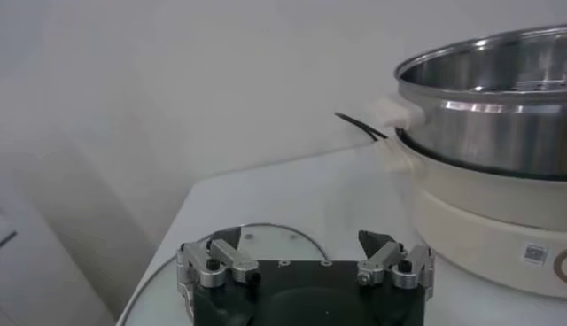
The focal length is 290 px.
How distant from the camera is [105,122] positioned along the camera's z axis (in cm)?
66.9

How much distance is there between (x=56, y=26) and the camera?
583mm

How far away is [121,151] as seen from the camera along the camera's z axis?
2.293ft

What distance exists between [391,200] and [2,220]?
0.745m

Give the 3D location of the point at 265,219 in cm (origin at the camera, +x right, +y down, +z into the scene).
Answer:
(-3.6, 10.0, 53.5)

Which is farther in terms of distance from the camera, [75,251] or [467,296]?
[75,251]

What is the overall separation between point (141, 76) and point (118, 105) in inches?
3.55

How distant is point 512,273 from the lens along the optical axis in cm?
29.0

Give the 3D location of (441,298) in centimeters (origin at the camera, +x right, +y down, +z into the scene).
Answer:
(17.6, 15.1, 32.5)

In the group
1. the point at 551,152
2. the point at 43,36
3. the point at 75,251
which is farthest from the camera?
the point at 75,251

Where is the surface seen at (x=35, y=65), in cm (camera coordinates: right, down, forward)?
(-53.0, -20.9, 61.3)

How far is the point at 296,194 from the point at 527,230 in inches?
14.87

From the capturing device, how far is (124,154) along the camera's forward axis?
70.4cm

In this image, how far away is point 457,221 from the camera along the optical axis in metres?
0.315

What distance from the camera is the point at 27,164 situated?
0.705 m

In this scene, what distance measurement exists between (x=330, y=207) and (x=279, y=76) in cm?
30.7

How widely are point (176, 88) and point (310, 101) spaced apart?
11.77 inches

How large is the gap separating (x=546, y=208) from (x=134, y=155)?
0.750m

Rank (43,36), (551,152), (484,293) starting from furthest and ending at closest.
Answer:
1. (43,36)
2. (484,293)
3. (551,152)

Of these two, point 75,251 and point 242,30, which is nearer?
point 242,30

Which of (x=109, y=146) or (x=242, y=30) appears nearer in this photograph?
(x=242, y=30)

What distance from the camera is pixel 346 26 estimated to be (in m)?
0.598

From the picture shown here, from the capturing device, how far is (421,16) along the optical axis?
59.2cm
